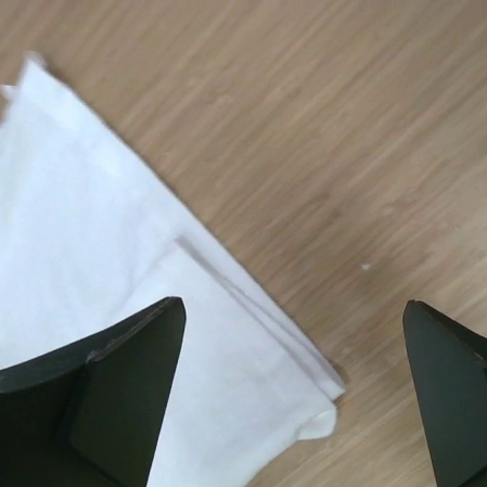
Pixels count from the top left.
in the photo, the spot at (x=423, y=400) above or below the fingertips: below
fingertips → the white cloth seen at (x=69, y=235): 8.9 inches
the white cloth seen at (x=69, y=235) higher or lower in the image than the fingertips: higher
